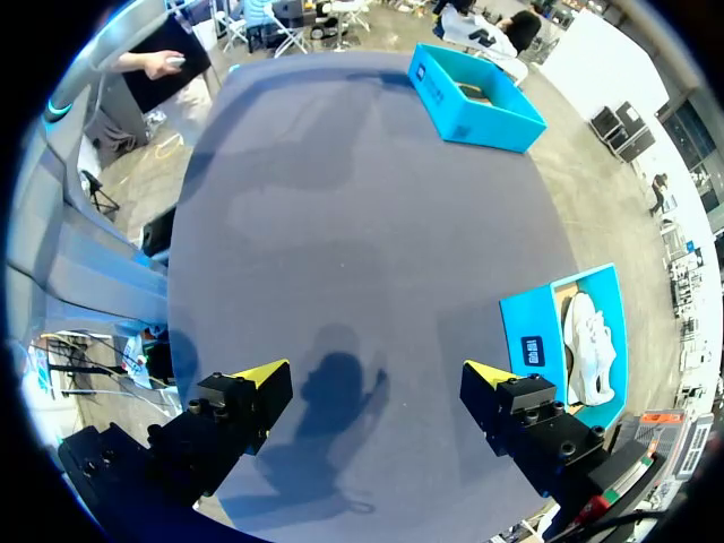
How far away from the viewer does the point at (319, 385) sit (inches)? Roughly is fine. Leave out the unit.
14
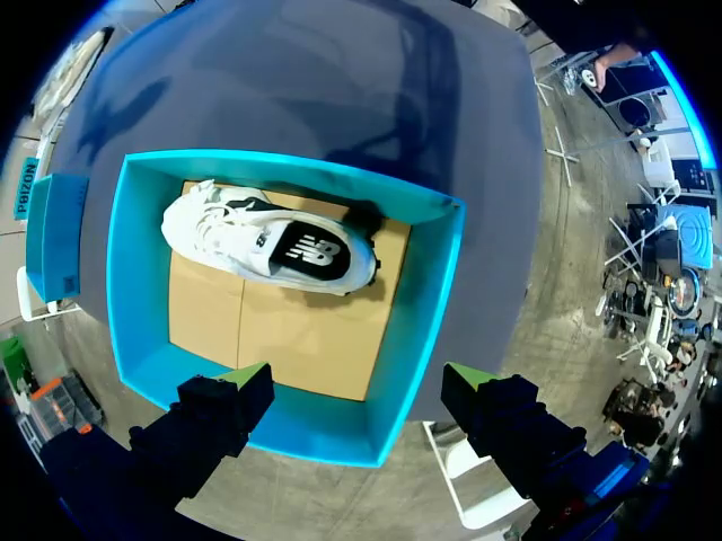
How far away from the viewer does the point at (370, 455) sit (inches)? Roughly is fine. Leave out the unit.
9
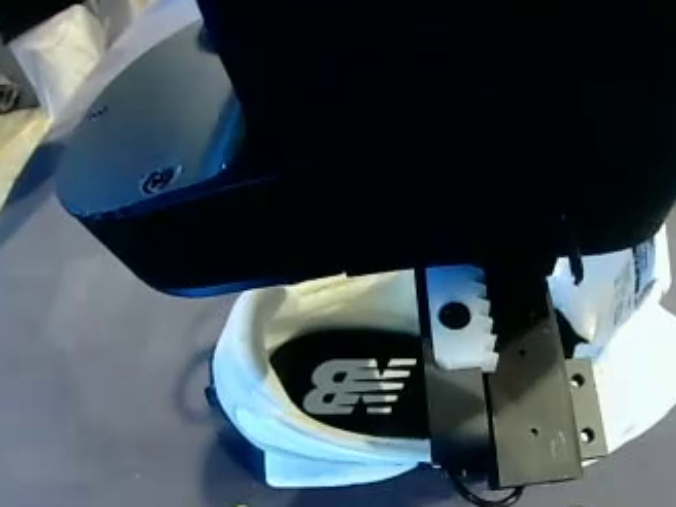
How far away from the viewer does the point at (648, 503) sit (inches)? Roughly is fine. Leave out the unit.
8
